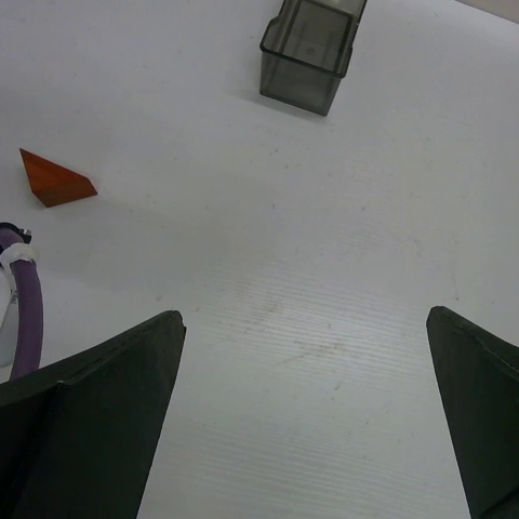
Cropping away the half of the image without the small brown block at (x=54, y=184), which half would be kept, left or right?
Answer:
left
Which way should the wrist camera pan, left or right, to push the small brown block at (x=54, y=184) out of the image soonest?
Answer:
right
